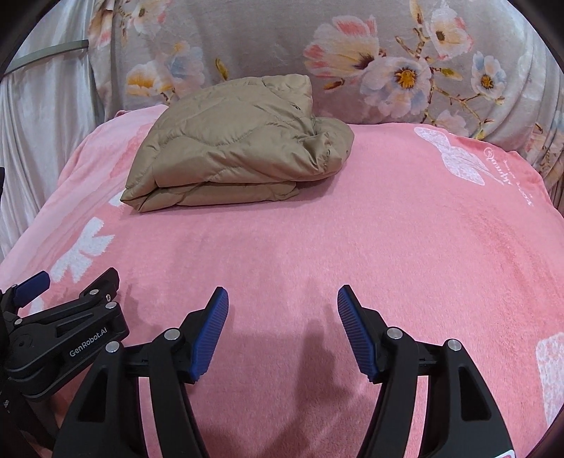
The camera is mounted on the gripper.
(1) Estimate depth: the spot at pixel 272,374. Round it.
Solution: 4 inches
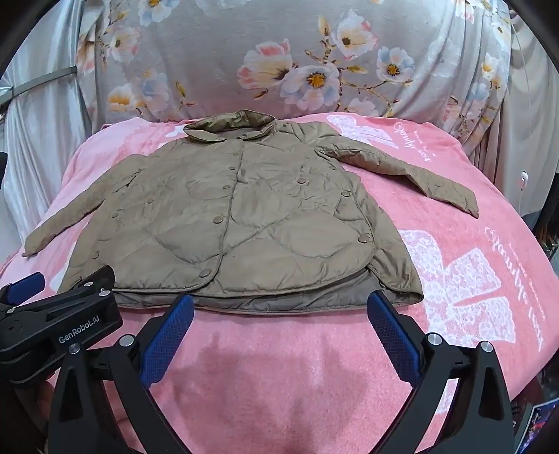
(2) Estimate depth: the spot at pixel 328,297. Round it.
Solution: 8 inches
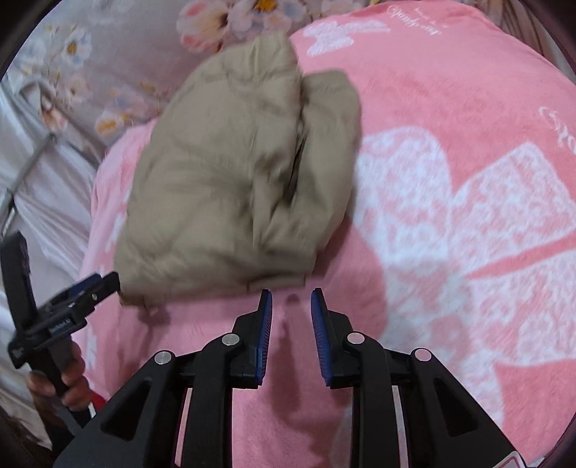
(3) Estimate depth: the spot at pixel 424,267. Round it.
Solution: 5 inches
